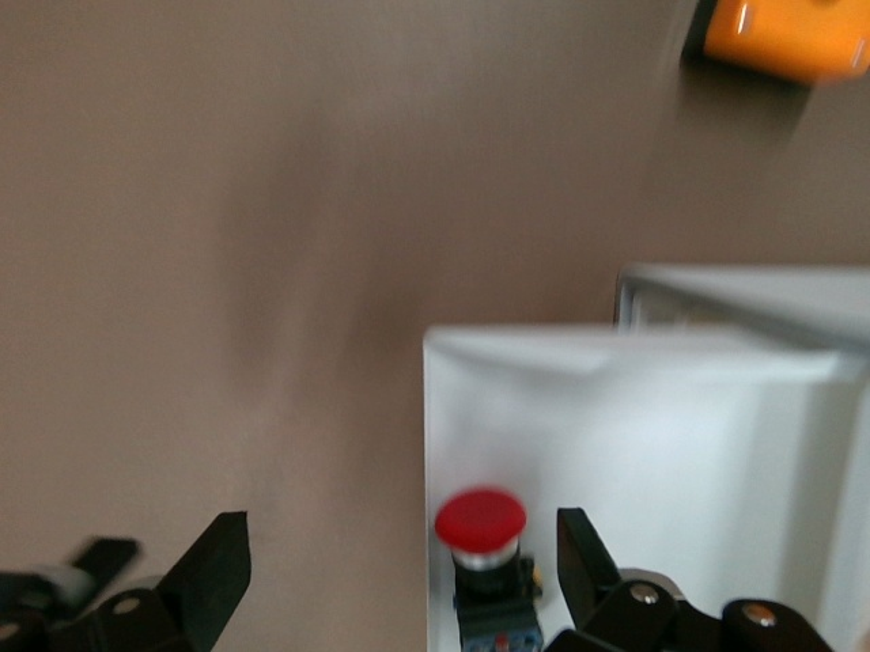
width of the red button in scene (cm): 4
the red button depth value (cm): 22
